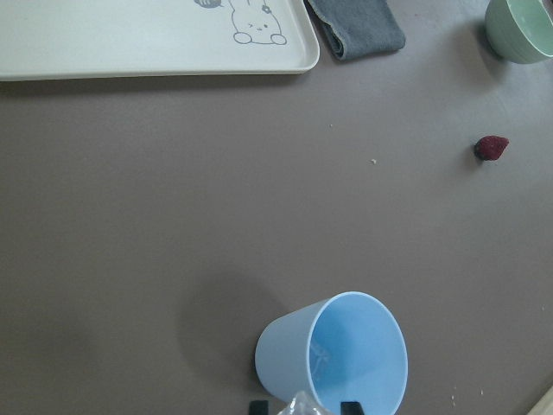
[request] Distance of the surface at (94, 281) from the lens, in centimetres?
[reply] 25.1
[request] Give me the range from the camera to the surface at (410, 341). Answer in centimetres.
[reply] 36.8
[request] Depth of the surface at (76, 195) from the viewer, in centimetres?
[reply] 26.0
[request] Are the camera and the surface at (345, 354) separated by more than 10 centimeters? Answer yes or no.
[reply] Yes.
